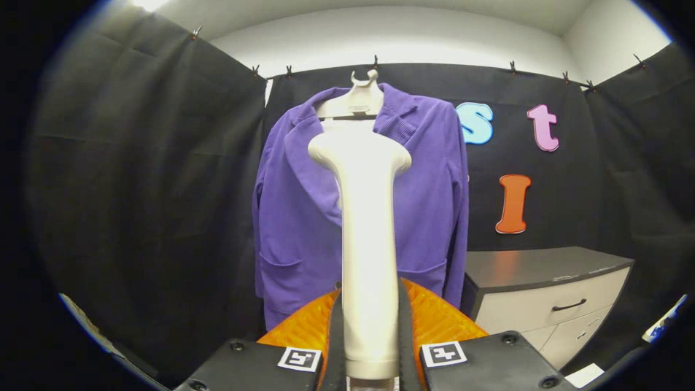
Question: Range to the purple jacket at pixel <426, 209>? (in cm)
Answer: 40.2

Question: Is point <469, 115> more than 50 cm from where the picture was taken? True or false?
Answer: True

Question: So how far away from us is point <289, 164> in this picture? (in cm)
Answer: 47.4

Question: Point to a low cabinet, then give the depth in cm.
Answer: <543, 289>, 32.7 cm

